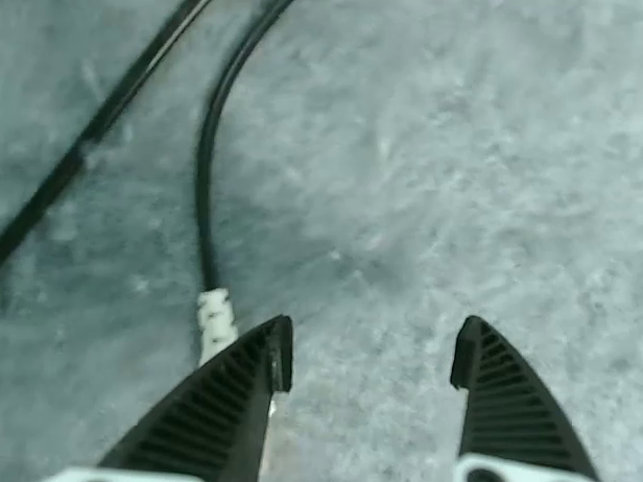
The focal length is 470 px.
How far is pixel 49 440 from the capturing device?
145 millimetres

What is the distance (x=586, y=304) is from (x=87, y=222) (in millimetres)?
155

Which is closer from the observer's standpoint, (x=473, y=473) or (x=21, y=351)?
(x=473, y=473)

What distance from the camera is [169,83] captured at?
0.145m

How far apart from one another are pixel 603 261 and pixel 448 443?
75 mm

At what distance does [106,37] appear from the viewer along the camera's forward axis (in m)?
0.145

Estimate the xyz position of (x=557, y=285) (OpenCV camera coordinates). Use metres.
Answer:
(0.073, 0.014, 0.145)

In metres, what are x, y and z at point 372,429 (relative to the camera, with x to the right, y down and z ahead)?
(0.016, 0.058, 0.145)

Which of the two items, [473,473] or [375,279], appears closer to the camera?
[473,473]

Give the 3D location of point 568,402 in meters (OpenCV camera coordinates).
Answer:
(0.077, 0.050, 0.145)

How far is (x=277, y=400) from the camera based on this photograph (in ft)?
0.475

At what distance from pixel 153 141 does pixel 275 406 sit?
89mm

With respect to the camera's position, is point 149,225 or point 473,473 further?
point 149,225

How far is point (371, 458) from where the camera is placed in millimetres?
145

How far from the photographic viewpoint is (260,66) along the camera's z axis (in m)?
0.145

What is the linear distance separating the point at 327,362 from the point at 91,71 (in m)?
0.114

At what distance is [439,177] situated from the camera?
0.145m

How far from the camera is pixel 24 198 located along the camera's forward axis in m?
0.145

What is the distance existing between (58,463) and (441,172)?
14.7cm

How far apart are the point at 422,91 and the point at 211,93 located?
6.5 centimetres

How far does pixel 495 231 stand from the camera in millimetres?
145
